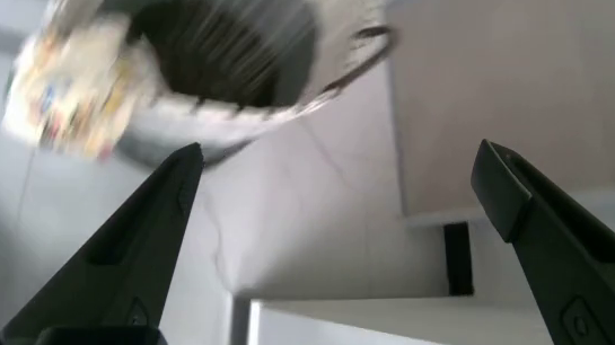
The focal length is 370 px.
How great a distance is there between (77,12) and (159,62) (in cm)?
40.1

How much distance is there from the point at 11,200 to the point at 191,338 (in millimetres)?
415

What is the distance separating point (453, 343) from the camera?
39.5 centimetres

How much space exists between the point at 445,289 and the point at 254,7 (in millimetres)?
1033

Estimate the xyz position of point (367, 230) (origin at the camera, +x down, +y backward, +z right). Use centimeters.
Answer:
(16.9, -106.6, 17.6)

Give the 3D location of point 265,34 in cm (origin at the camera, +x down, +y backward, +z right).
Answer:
(-30.3, -79.2, -9.0)

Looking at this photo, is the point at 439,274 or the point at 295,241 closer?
the point at 295,241

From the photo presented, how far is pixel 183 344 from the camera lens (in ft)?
2.418

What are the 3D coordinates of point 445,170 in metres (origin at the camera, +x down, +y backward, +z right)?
(-0.006, -1.088, 0.415)

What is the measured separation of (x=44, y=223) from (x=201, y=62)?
1.478ft

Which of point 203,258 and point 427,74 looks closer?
point 203,258

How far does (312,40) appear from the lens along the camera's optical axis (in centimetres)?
69.5

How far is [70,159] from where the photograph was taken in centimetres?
68.0

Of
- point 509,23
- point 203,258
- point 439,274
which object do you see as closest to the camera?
point 203,258

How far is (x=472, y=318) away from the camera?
616 millimetres

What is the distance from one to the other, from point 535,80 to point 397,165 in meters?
0.456

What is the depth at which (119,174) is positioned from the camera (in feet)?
2.374

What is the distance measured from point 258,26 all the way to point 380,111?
1.836 ft

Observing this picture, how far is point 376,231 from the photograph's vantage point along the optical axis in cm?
108.3

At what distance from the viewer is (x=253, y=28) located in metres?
0.786

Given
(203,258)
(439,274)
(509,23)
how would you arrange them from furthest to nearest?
1. (439,274)
2. (509,23)
3. (203,258)

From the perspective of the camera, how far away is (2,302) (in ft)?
1.946

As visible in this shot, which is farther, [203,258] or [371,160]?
[371,160]
